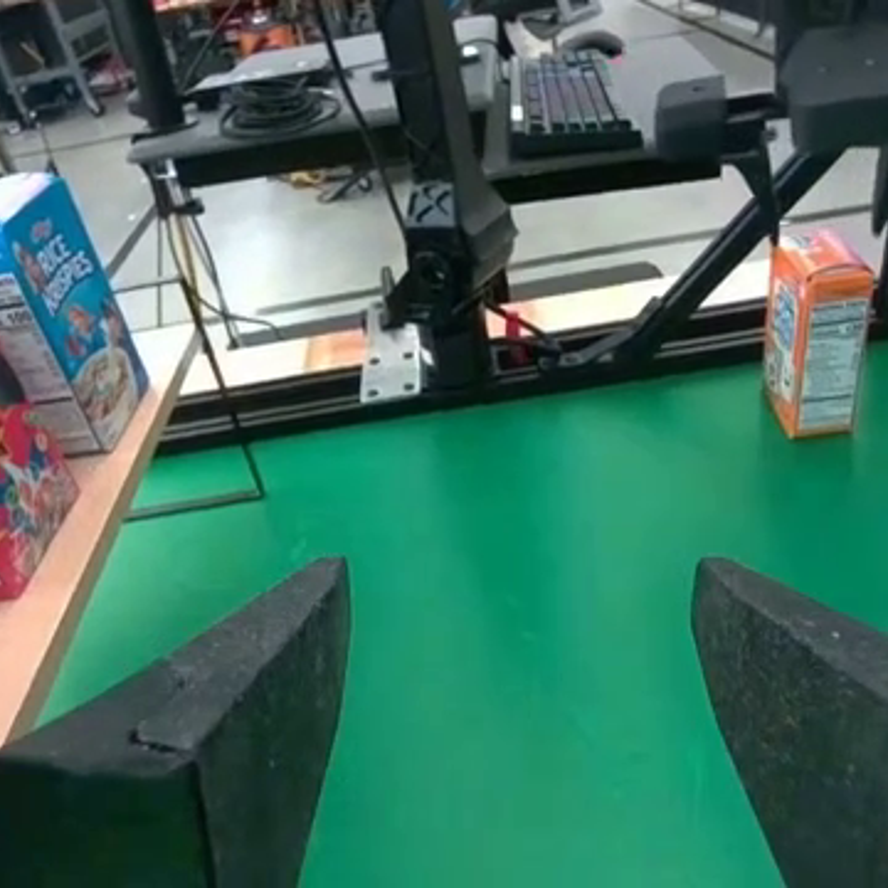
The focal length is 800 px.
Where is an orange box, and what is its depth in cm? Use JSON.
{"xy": [825, 282], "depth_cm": 48.6}
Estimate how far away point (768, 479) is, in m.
0.53
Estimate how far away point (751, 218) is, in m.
0.58
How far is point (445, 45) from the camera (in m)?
0.52
